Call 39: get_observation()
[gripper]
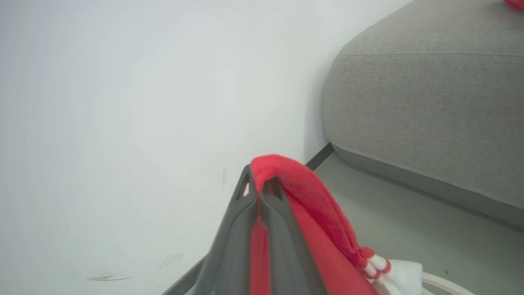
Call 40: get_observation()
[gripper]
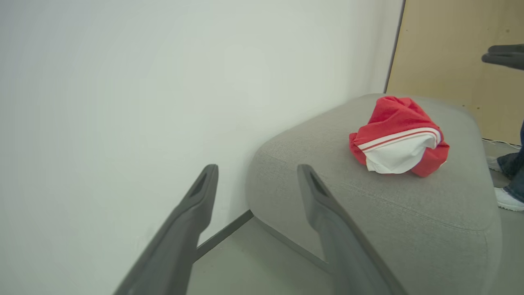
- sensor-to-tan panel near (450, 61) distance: 132 centimetres
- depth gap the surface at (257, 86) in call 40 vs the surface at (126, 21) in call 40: 27 centimetres
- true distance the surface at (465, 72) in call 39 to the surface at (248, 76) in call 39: 33 centimetres
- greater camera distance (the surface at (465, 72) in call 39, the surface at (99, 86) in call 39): the surface at (465, 72) in call 39
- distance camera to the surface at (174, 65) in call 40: 39 centimetres
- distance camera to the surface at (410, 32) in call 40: 141 centimetres
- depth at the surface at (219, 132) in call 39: 36 centimetres
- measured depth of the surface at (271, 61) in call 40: 59 centimetres
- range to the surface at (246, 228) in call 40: 71 centimetres
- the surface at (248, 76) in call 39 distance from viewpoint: 36 centimetres
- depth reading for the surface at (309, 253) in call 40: 52 centimetres
